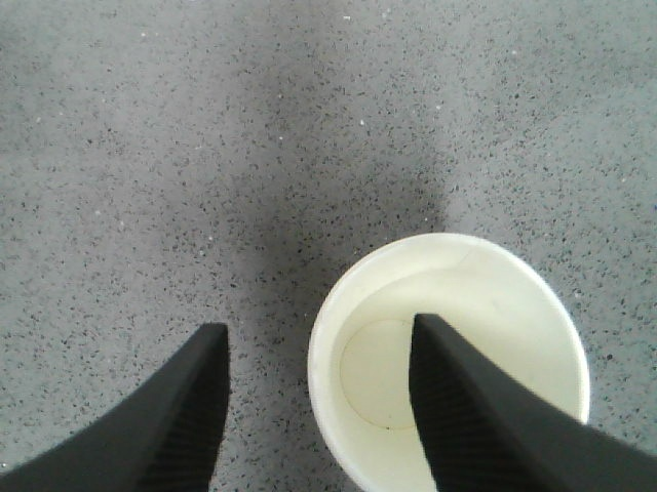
The surface at (420, 328) sits 0.112 m from the camera.
Of the surface at (199, 237) and the surface at (55, 460), the lower depth value goes to the surface at (55, 460).
Seen from the camera, the surface at (204, 112) lies at a depth of 0.332 m.
The z-distance from the camera to the surface at (503, 228) is 0.307 m.
The surface at (543, 380) lies at roughly 0.178 m from the camera.
The straight-line distance between the surface at (420, 328) and the surface at (199, 237) is 0.216 m.
The surface at (393, 202) sits 0.312 m from the camera.
